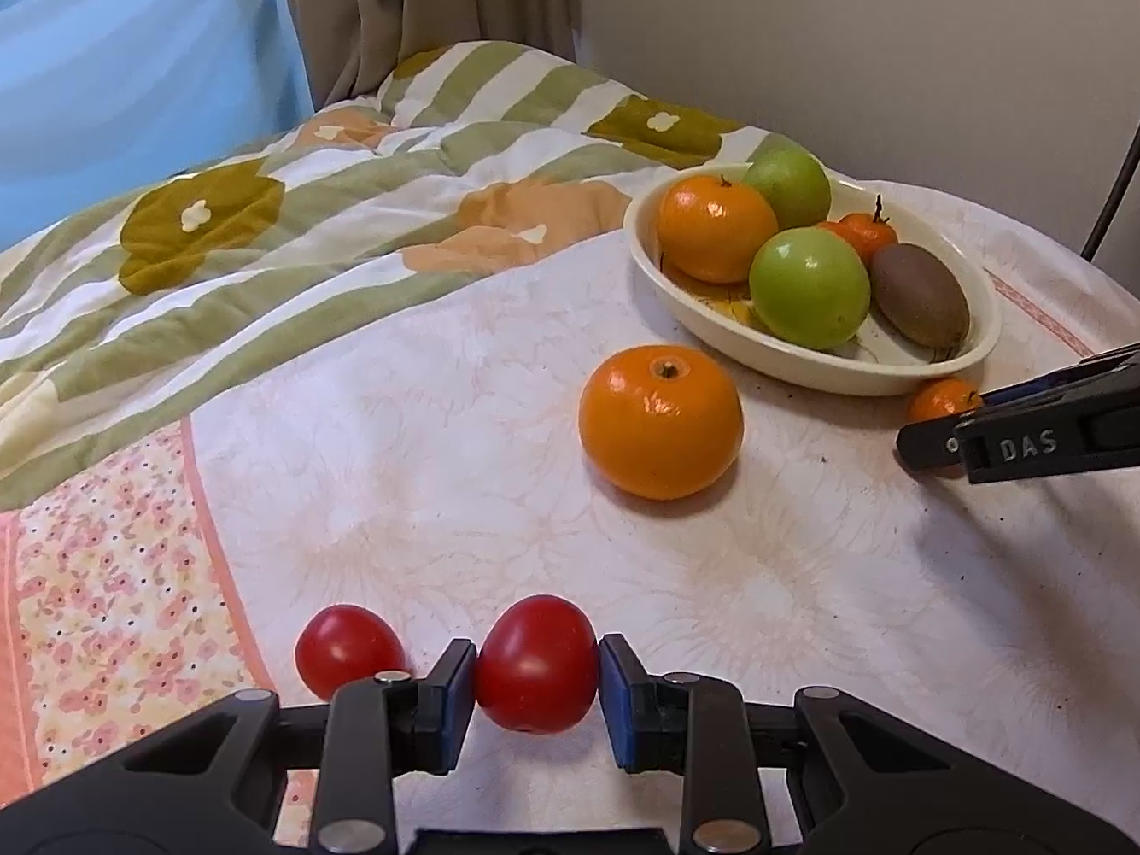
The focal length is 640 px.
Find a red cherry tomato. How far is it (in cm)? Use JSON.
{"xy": [538, 658], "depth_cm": 13.8}
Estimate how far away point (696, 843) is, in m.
0.061
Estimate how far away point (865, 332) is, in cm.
27.3
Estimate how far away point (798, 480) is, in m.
0.229
